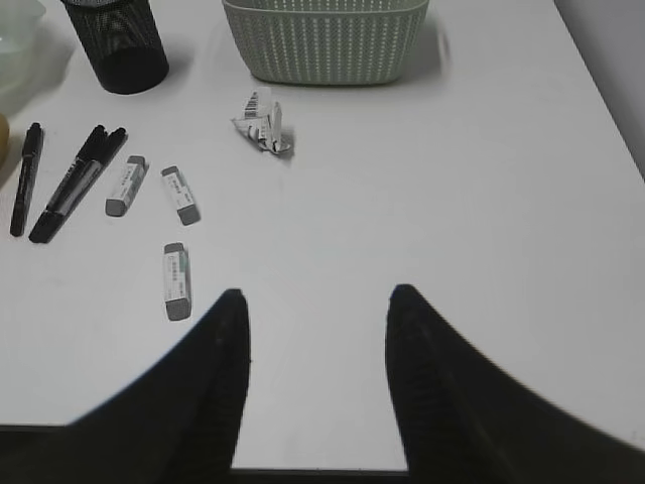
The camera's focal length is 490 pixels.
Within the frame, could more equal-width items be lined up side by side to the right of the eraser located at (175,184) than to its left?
Yes.

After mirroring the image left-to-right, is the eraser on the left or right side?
Right.

